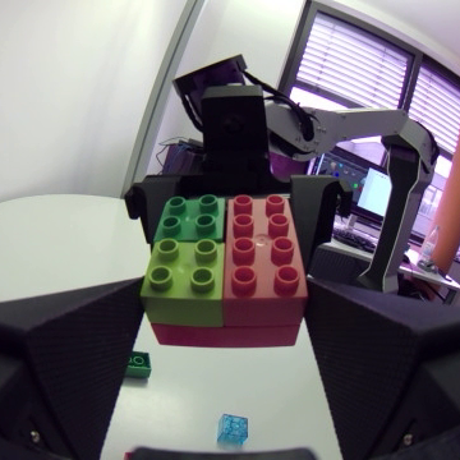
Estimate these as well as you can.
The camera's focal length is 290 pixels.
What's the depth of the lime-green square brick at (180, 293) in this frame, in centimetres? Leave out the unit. 10.7
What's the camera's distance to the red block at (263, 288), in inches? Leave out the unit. 4.2
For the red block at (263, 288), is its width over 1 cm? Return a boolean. true
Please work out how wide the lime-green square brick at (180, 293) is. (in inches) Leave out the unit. 1.2
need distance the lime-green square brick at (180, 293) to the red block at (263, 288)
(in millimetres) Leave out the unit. 32
